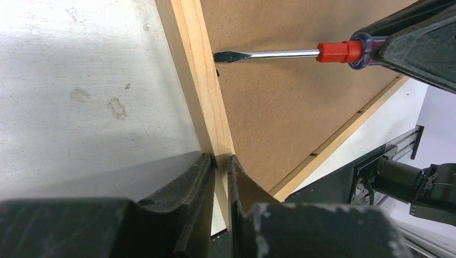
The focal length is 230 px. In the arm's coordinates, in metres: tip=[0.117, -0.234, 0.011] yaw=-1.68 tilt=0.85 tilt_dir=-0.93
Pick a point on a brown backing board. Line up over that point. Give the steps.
Brown backing board: pixel (293, 99)
Going straight down, the gripper lands at: (211, 154)
Error right in the image ~ 0.082 m
Error up in the image ~ 0.027 m
Image right, in the arm's axes = (cos(yaw), sin(yaw)) = (cos(-1.68), sin(-1.68)) = (-0.109, -0.994)
Image up, in the arm's axes = (-sin(yaw), cos(yaw)) = (0.994, -0.109)
Move = error right * image right + error up * image up = 0.082 * (-0.109, -0.994) + 0.027 * (0.994, -0.109) = (0.018, -0.084) m
New position = tip + move = (0.117, -0.234) + (0.018, -0.084) = (0.135, -0.318) m
Length of the move = sqrt(0.018**2 + (-0.084)**2) = 0.086 m
Lined up before the move (within 0.02 m)? 0.086 >= 0.02, so no
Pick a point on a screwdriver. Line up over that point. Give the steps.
Screwdriver: pixel (354, 51)
Going straight down, the gripper lands at: (211, 154)
Error right in the image ~ 0.061 m
Error up in the image ~ 0.066 m
Image right, in the arm's axes = (cos(yaw), sin(yaw)) = (cos(-1.68), sin(-1.68)) = (-0.109, -0.994)
Image up, in the arm's axes = (-sin(yaw), cos(yaw)) = (0.994, -0.109)
Move = error right * image right + error up * image up = 0.061 * (-0.109, -0.994) + 0.066 * (0.994, -0.109) = (0.059, -0.068) m
New position = tip + move = (0.117, -0.234) + (0.059, -0.068) = (0.176, -0.302) m
Length of the move = sqrt(0.059**2 + (-0.068)**2) = 0.090 m
Lined up before the move (within 0.02 m)? 0.090 >= 0.02, so no
